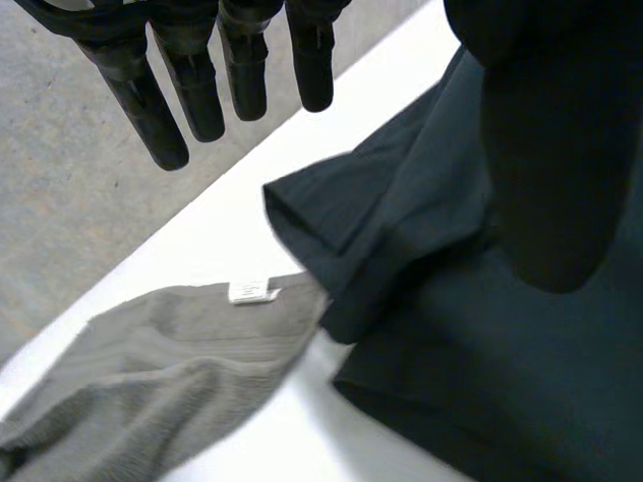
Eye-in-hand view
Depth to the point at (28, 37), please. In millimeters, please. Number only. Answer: 545
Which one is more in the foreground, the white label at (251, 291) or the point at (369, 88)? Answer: white label at (251, 291)
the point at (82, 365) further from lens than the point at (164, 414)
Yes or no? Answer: Yes.
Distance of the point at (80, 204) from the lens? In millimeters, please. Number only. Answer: 632
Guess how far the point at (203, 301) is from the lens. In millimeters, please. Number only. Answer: 396
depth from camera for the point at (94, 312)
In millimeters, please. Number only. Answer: 576
